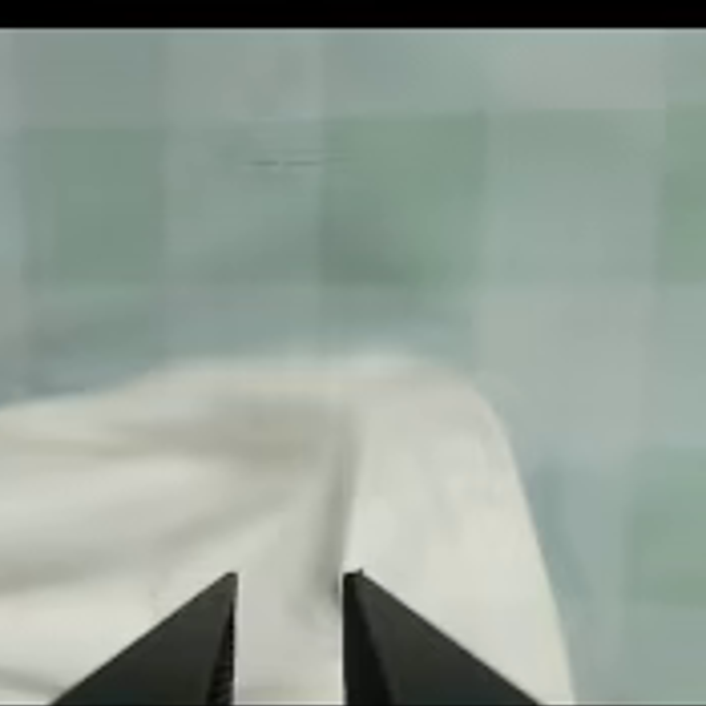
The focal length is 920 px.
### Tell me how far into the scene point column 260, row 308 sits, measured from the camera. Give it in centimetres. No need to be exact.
23

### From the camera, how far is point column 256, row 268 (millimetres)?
230

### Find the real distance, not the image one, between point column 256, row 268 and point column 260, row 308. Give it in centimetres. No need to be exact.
1

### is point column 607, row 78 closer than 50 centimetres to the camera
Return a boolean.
True

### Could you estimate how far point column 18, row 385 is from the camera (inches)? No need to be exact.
10

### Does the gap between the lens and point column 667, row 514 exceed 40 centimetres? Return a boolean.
False

